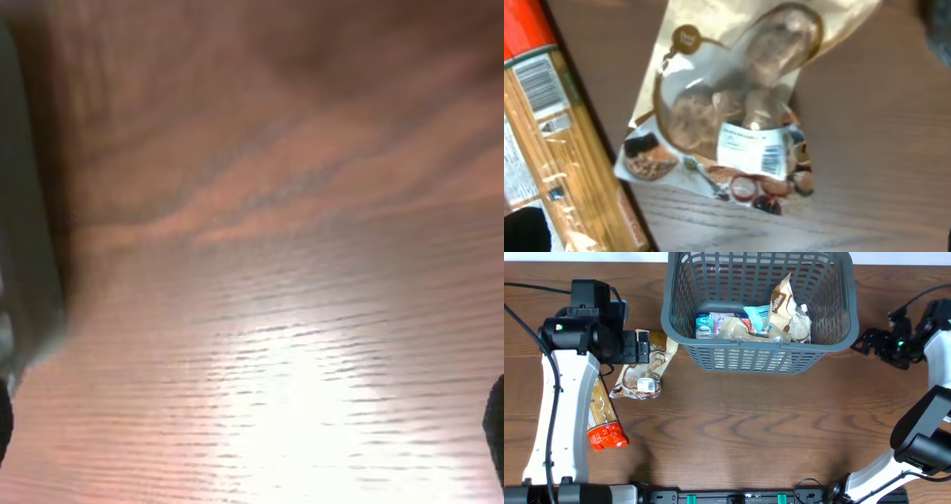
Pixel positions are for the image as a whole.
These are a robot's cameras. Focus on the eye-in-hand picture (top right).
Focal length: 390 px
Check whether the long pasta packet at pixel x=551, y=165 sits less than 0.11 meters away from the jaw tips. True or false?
false

